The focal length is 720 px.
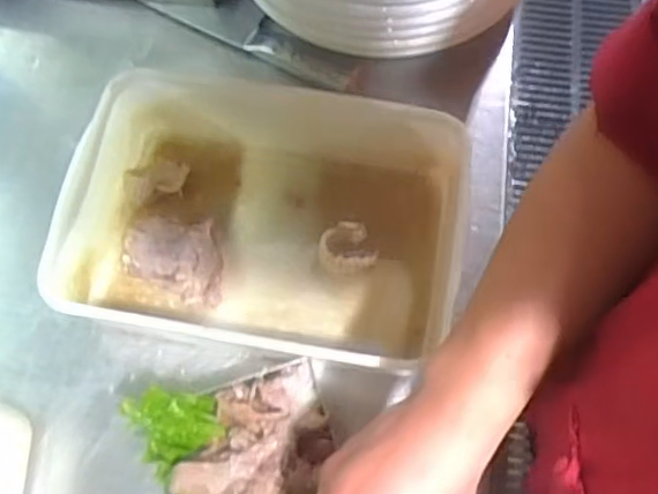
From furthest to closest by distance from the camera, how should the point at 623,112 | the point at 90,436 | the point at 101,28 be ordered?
the point at 101,28, the point at 90,436, the point at 623,112

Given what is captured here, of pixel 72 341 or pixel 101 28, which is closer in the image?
pixel 72 341

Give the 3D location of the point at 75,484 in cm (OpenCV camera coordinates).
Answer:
(-19.0, 17.8, 56.8)

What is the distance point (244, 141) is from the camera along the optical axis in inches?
25.80

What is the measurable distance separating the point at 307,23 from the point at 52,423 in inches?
15.14

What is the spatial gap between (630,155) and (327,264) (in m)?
0.30

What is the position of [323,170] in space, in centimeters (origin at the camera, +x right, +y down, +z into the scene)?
(-0.5, -7.0, 66.0)

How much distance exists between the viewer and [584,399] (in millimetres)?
355

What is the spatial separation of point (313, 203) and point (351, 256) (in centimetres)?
7.1

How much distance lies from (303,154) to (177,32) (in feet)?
0.65

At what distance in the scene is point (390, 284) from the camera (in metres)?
0.61

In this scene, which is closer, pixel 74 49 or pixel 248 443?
pixel 248 443

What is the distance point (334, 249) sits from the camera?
60.8 centimetres

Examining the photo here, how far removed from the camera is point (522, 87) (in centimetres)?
165.1

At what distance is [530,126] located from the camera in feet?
5.30

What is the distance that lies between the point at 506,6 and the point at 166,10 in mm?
331

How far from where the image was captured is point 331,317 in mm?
605

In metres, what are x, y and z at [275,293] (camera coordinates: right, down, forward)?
(-0.045, 0.039, 0.622)

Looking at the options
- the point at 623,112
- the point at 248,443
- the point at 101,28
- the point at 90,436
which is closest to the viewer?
the point at 623,112

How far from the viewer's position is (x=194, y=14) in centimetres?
70.5

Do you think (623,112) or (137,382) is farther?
(137,382)

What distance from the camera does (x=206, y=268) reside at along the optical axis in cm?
60.1

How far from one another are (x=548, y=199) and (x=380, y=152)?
0.26 meters
